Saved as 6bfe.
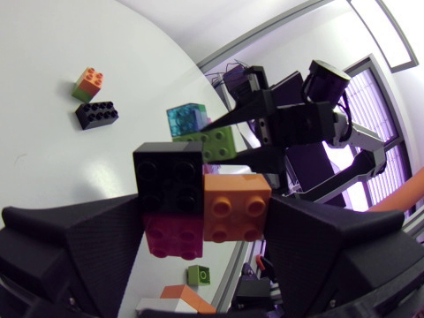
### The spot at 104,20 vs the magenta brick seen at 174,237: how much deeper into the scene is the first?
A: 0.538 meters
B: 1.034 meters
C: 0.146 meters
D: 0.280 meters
D

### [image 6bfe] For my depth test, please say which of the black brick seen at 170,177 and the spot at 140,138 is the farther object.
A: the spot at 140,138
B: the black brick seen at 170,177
A

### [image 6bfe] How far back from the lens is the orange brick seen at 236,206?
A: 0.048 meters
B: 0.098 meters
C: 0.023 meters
B

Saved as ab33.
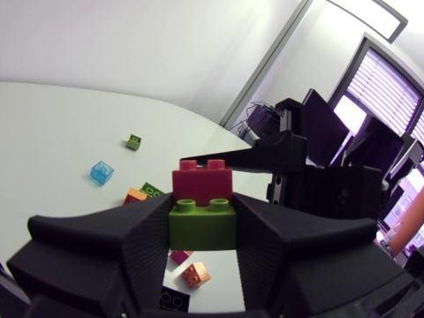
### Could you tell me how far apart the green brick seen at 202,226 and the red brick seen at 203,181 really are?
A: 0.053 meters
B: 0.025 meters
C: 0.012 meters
B

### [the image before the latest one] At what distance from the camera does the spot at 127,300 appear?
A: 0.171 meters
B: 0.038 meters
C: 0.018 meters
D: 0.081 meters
A

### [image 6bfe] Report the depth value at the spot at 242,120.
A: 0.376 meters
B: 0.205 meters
B

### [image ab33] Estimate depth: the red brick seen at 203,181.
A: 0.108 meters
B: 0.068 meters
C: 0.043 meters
A

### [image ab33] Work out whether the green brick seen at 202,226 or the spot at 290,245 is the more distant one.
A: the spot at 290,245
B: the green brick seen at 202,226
B

